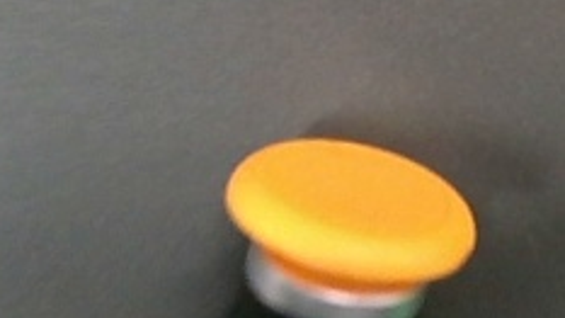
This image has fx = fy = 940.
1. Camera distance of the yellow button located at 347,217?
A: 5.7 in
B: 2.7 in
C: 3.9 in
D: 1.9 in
A: 5.7 in
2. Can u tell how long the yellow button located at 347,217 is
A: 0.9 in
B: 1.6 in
B: 1.6 in
